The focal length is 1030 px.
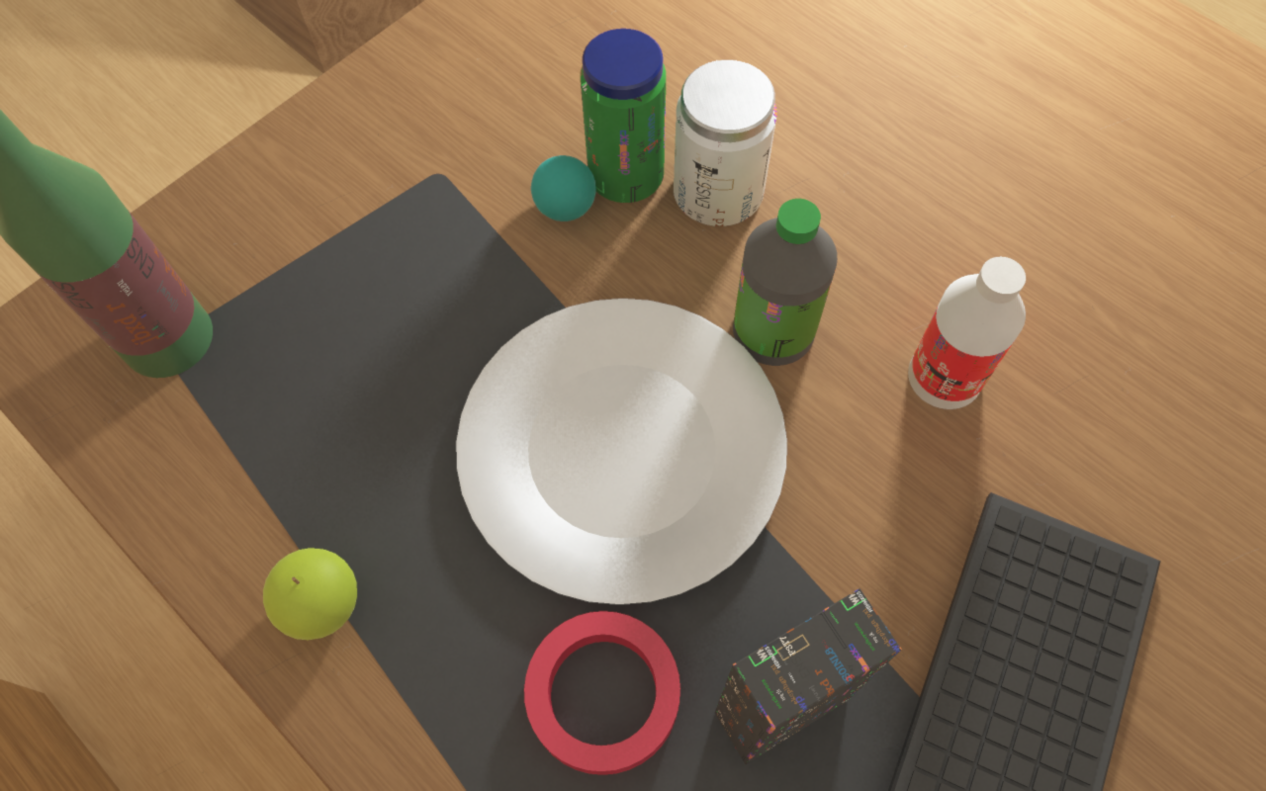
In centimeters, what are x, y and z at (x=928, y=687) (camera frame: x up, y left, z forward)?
(-20.6, -20.8, 72.8)

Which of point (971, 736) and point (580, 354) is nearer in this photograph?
point (971, 736)

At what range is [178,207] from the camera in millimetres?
933

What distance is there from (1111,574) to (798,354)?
0.286m

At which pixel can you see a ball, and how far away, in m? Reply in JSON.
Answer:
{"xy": [563, 188], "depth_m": 0.873}

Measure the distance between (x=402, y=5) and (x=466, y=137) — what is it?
38.95 inches

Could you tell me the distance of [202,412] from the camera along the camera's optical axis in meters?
0.844

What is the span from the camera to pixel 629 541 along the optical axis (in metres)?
0.786

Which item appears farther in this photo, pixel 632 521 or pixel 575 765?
pixel 632 521

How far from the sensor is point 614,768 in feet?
2.288

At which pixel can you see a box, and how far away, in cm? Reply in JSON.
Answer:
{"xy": [803, 674], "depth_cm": 57.4}

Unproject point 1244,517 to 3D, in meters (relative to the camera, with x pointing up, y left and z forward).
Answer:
(-0.094, -0.470, 0.793)

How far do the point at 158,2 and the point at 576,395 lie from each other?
4.902 feet

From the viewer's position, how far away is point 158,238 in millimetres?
918

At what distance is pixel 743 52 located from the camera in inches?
39.48

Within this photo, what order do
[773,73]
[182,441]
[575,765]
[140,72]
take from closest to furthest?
[575,765]
[182,441]
[773,73]
[140,72]

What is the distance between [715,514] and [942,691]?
0.669 ft

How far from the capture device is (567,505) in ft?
2.625

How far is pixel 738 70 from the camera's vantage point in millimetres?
827
